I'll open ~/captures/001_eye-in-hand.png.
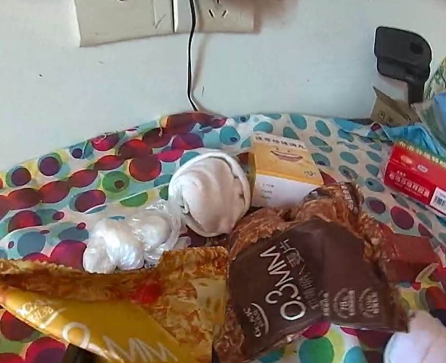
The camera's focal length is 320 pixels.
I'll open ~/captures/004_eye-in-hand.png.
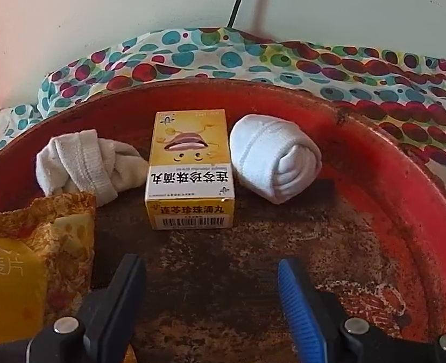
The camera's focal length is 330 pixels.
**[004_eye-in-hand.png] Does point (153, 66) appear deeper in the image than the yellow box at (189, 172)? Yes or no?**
Yes

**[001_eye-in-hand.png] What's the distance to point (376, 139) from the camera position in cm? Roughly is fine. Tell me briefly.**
Looks like 42 cm.

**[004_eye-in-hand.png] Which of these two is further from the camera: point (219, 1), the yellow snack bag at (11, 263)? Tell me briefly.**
Farther: point (219, 1)

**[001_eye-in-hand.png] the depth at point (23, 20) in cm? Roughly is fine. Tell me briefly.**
Around 20 cm.

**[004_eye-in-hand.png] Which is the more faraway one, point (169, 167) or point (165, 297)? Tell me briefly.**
Farther: point (169, 167)

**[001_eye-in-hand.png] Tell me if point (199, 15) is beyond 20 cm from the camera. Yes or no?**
Yes

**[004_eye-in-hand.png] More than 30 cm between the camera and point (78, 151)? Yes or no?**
No

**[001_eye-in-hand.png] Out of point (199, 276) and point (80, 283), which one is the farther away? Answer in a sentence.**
I'd go with point (199, 276).

